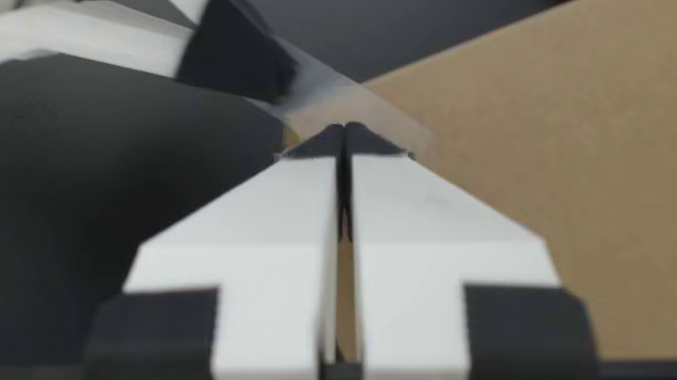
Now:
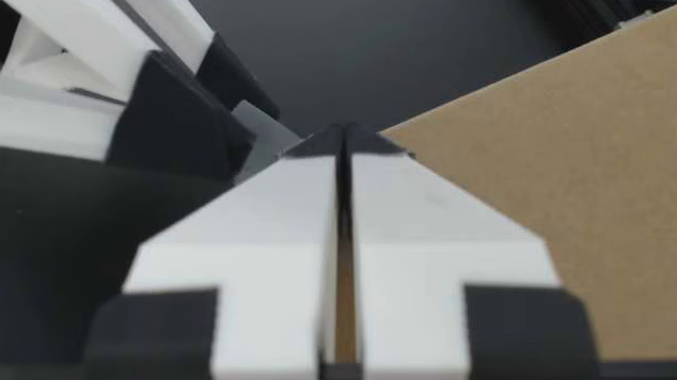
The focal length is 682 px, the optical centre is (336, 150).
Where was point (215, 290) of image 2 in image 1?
on the gripper
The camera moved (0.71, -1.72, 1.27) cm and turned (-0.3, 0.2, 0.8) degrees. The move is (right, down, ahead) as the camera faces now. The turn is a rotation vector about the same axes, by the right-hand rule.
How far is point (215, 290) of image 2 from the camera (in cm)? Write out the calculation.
Same point in image 1: it moves with the camera, so can't triangulate
Depth by eye ≈ 6.3 cm
